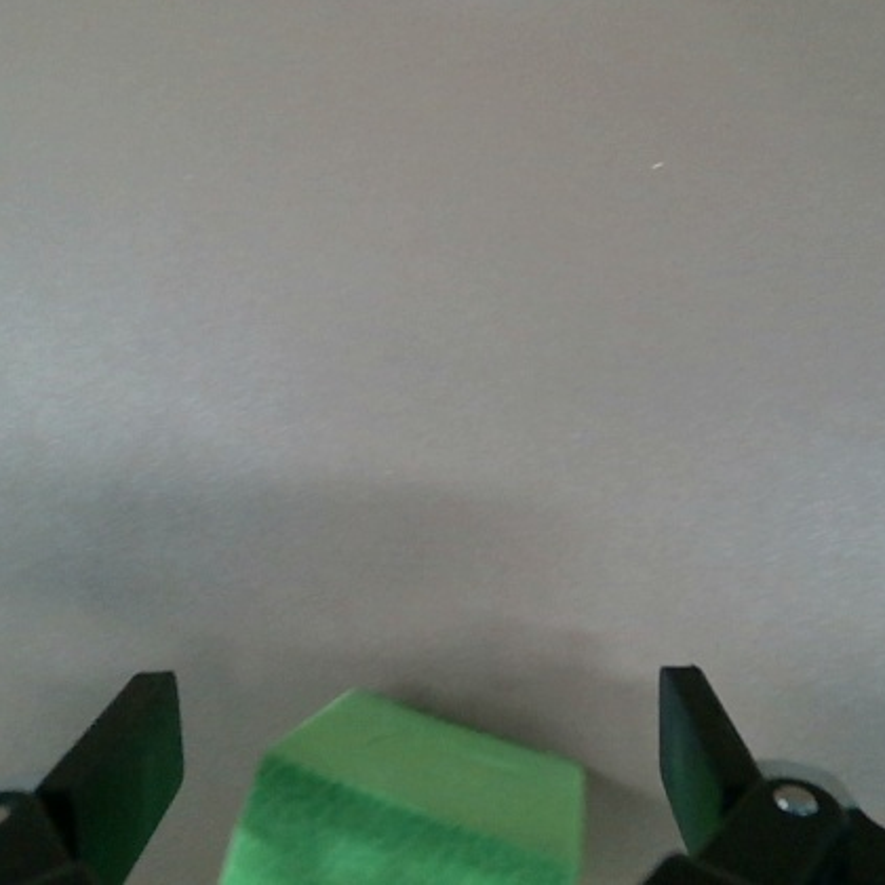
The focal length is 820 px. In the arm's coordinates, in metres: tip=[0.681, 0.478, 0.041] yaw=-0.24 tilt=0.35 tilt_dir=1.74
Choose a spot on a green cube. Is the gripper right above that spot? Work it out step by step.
Green cube: at (409, 791)
Where the gripper would land: (455, 654)
Offset right in the picture ~ -0.001 m
Offset up in the picture ~ -0.019 m
Picture right, in the arm's axes = (cos(yaw), sin(yaw)) = (cos(-0.24), sin(-0.24)) = (0.971, -0.238)
Picture up, in the arm's axes = (-sin(yaw), cos(yaw)) = (0.238, 0.971)
Move = offset right * picture right + offset up * picture up = -0.001 * (0.971, -0.238) + (-0.019) * (0.238, 0.971) = (-0.005, -0.018) m
Target = tip + move = (0.681, 0.478) + (-0.005, -0.018) = (0.676, 0.460) m
Length of the move = sqrt((-0.005)**2 + (-0.018)**2) = 0.019 m
Lined up (within 0.02 m)? 0.019 < 0.02, so yes
